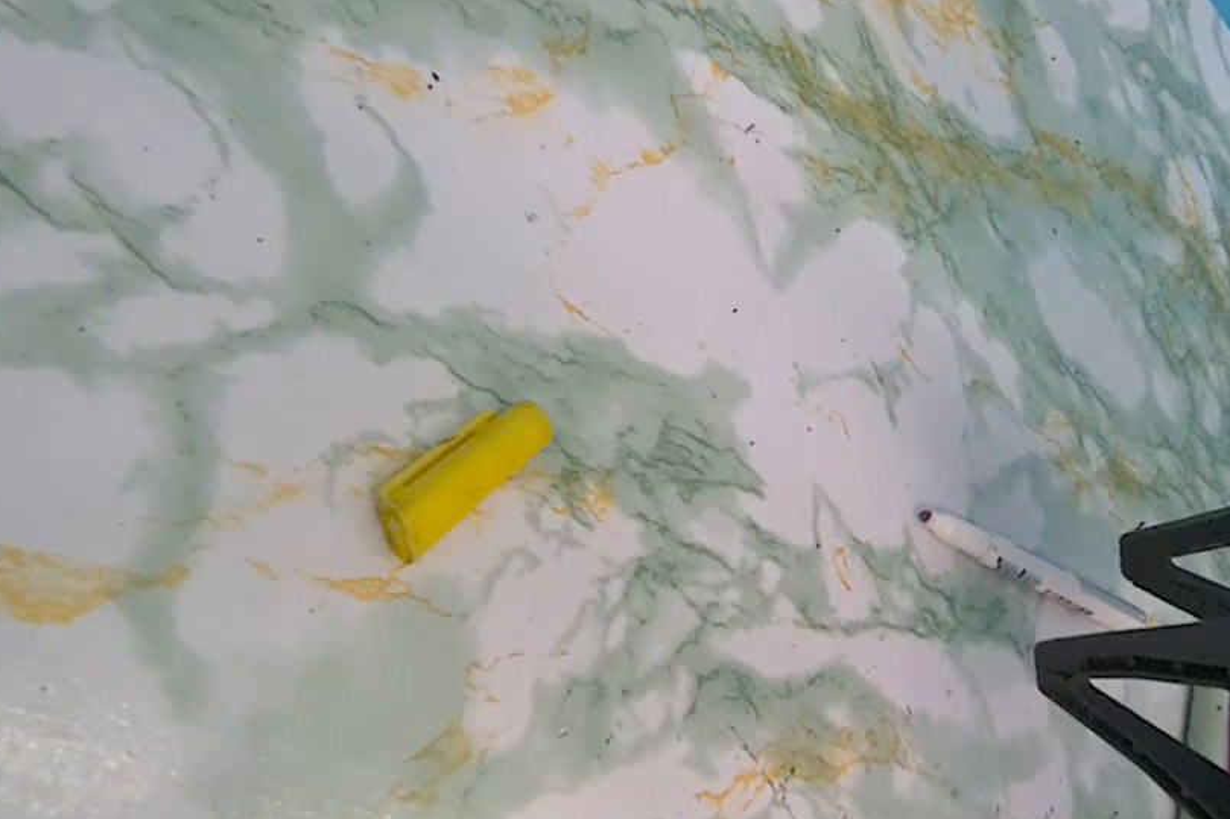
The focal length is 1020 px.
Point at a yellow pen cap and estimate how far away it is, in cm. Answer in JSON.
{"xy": [462, 479], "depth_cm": 20.8}
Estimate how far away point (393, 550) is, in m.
0.205
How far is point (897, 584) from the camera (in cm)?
30.2
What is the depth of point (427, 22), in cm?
23.0
